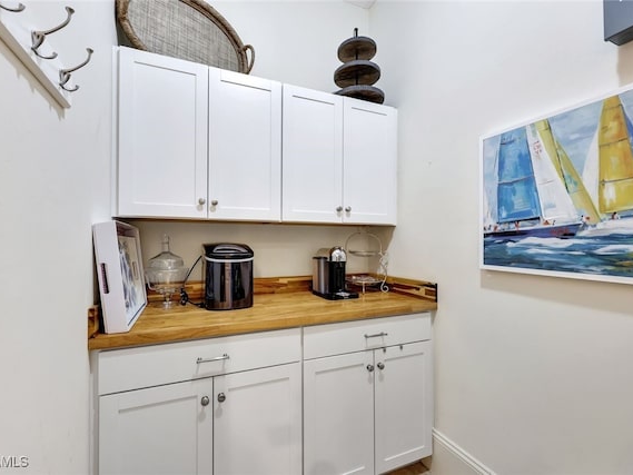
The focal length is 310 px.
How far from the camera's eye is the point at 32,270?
0.62 metres

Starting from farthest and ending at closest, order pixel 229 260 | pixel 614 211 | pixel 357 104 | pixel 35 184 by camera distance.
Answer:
1. pixel 357 104
2. pixel 229 260
3. pixel 614 211
4. pixel 35 184

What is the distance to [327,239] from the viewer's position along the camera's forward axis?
7.00 feet

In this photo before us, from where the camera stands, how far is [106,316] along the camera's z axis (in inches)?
41.0

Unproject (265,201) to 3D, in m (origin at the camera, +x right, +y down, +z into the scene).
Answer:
(-0.27, -0.19, 1.58)

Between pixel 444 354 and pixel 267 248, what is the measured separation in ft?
3.85

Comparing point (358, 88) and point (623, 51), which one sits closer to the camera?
point (623, 51)

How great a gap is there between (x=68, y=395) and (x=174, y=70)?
1.31 meters

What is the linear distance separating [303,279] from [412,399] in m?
0.91

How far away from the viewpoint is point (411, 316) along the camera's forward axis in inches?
65.2

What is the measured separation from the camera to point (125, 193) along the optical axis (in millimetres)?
1278

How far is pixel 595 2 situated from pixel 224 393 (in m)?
1.95

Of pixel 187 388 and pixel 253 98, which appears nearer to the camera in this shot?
pixel 187 388

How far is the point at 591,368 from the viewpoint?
1.11 meters

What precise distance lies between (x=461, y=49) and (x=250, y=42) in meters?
1.23

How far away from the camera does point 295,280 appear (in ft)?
6.51

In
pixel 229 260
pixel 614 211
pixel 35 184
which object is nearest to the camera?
pixel 35 184

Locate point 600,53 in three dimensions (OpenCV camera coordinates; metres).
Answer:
(0.96, -0.63, 1.07)

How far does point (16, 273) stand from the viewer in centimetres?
56

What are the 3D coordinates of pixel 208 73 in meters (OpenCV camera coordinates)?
(-0.51, -0.78, 1.43)

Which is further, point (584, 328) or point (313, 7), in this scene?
point (313, 7)

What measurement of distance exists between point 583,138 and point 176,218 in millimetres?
1626

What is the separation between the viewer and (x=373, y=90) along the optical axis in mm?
1841
